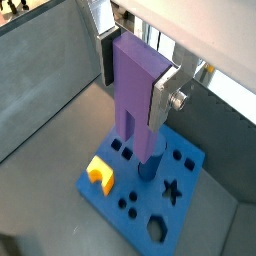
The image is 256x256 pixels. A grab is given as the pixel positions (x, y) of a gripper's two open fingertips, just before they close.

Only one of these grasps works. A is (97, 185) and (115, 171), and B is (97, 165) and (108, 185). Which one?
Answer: A

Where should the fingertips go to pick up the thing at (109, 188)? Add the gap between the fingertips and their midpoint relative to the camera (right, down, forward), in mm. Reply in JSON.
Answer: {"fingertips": [[96, 185], [108, 165]], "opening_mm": 42, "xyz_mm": [-49, 78, 343]}

